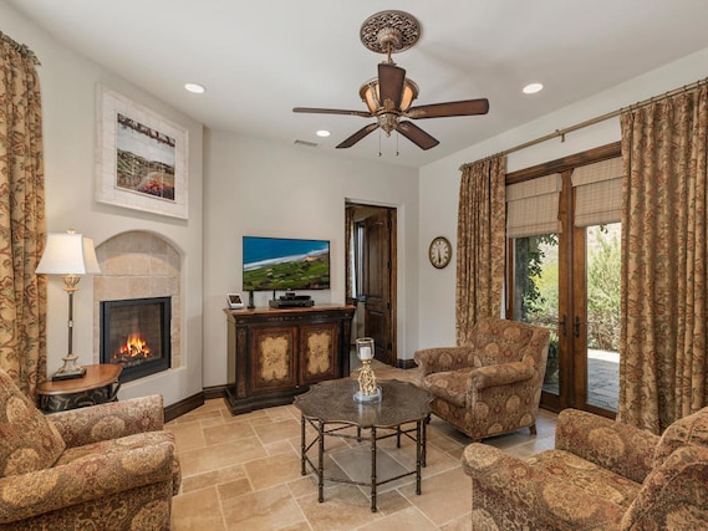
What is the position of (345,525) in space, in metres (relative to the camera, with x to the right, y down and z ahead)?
(-0.05, 1.48, 2.07)

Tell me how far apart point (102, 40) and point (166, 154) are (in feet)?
3.54

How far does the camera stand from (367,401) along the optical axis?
99.7 inches

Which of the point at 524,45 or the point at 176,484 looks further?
the point at 524,45

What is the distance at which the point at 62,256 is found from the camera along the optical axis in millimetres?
2342

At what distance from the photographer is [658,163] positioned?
2.80 m

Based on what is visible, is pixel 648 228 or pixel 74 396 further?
pixel 648 228

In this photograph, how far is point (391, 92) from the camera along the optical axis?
213 cm

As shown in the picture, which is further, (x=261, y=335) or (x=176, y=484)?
(x=261, y=335)

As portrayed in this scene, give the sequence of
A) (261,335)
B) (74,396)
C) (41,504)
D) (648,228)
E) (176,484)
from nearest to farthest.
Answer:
1. (41,504)
2. (176,484)
3. (74,396)
4. (648,228)
5. (261,335)

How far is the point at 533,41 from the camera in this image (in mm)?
2554

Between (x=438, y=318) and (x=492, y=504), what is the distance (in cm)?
369

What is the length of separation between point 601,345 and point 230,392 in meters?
3.74

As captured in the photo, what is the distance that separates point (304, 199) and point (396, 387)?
2.81m

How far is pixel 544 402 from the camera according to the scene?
3848 mm

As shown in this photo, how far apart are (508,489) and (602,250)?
9.15 feet

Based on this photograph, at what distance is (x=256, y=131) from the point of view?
4.21 m

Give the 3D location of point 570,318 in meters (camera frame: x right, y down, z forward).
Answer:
(2.16, 0.53, 3.57)

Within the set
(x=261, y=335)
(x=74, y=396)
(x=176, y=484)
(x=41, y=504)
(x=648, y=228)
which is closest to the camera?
(x=41, y=504)

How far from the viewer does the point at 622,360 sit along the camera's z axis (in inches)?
116

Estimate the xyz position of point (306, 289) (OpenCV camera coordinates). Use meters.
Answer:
(-0.61, 0.31, 4.70)

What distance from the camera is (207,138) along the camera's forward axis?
4165 millimetres

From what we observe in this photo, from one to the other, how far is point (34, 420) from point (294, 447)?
181 cm
